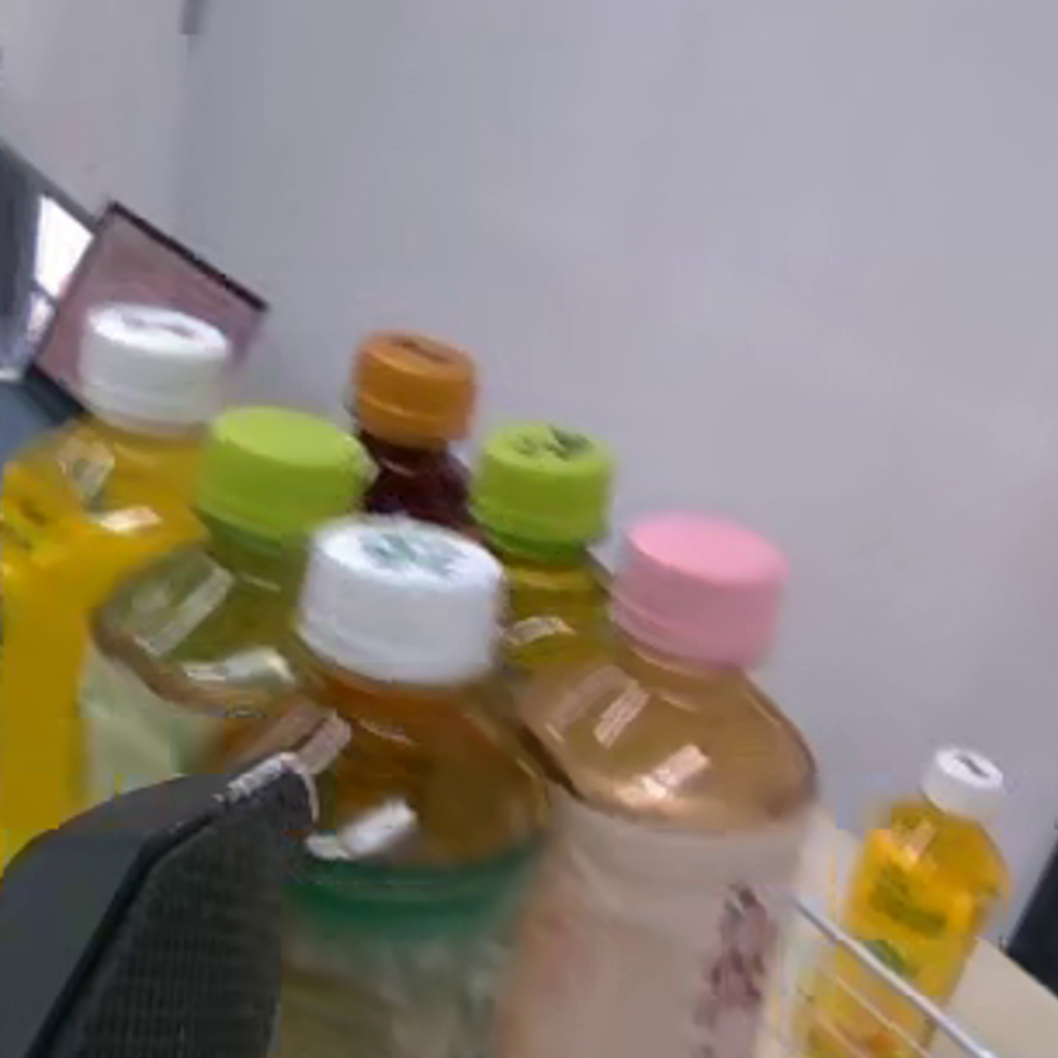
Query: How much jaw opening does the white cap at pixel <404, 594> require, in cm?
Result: Around 3.2 cm across.
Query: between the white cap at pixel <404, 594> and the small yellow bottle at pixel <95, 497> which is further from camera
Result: Probably the small yellow bottle.
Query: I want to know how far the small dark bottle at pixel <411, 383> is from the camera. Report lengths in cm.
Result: Depth: 31.9 cm.
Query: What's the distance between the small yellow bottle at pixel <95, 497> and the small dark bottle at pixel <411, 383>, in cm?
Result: About 7.9 cm, straight-line.
